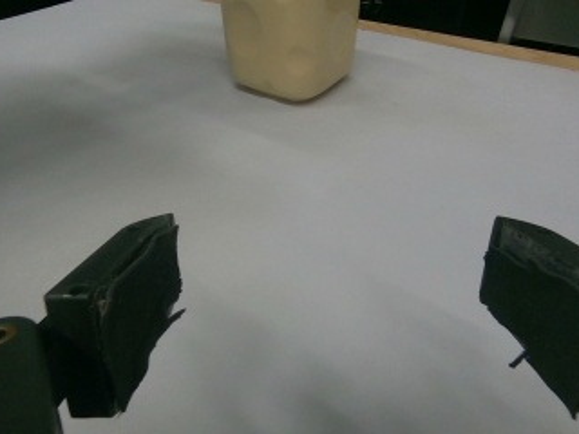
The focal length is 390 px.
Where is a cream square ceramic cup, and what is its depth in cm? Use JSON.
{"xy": [290, 37], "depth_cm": 25.9}
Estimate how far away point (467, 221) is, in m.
0.200
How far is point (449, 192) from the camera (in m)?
0.218
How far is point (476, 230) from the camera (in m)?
0.195
